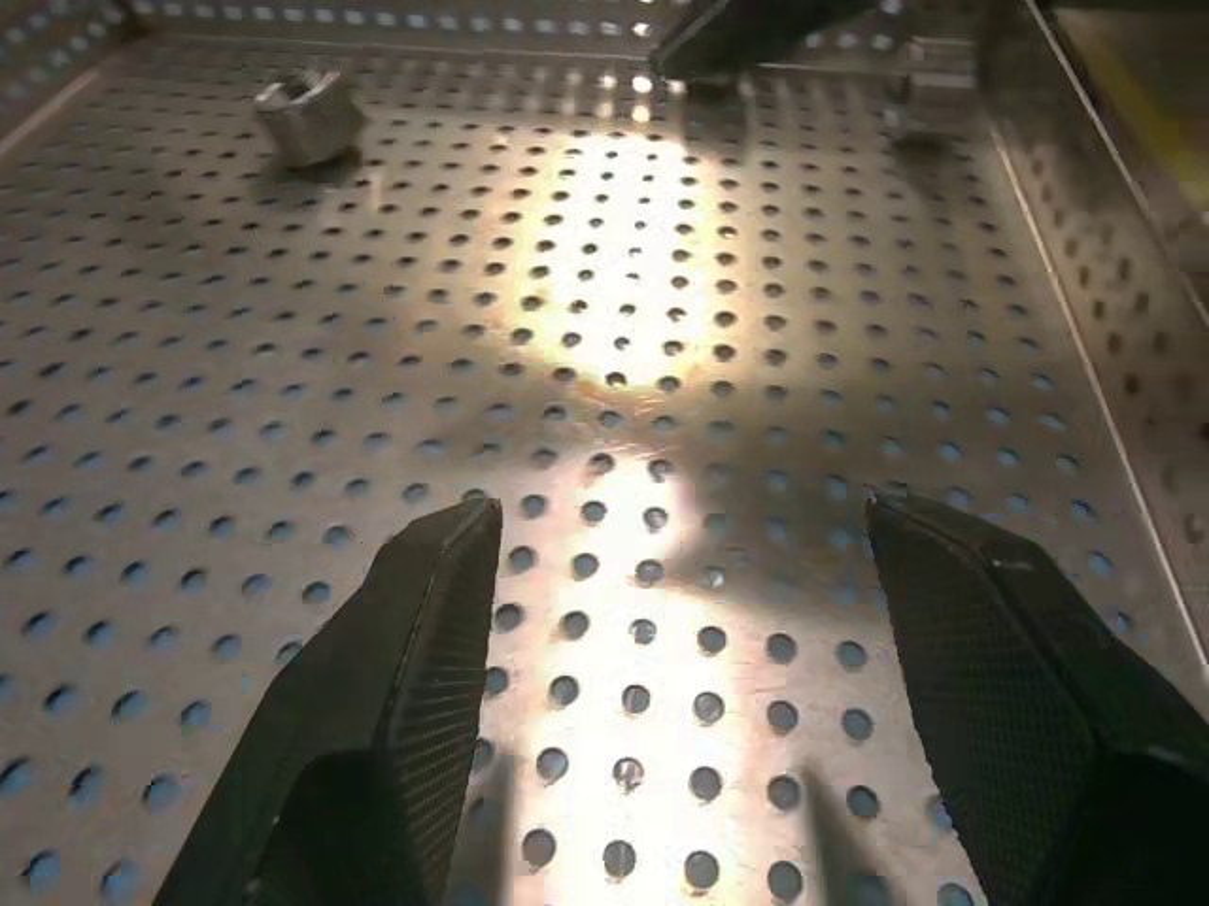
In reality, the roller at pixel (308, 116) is 1.3 inches wide.
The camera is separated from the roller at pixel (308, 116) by 10.9 inches.
